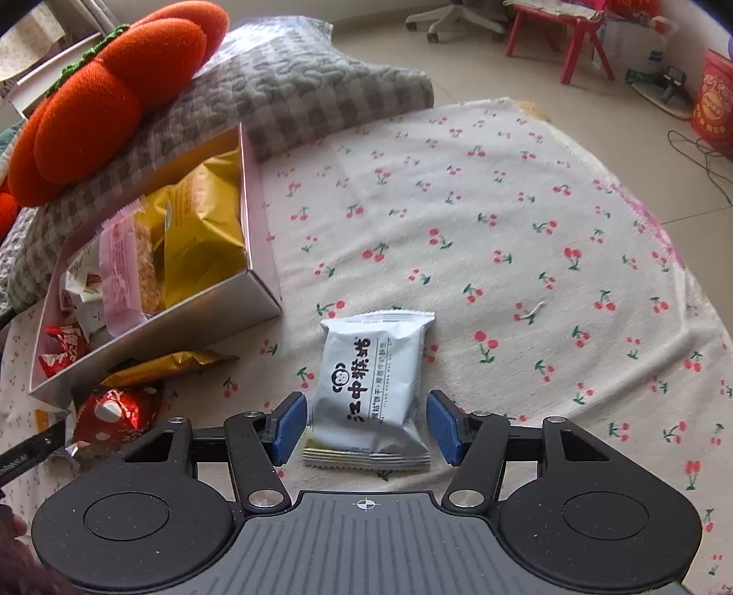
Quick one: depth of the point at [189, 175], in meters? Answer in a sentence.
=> The estimated depth of the point at [189, 175] from the camera is 0.190 metres.
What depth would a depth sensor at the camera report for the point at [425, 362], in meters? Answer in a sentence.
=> From where the picture was taken, the point at [425, 362] is about 0.174 metres away.
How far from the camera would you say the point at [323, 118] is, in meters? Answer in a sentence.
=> The point at [323, 118] has a depth from the camera of 0.287 metres.
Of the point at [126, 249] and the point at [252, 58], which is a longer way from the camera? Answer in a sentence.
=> Seen from the camera, of the point at [126, 249] and the point at [252, 58] the further one is the point at [252, 58].
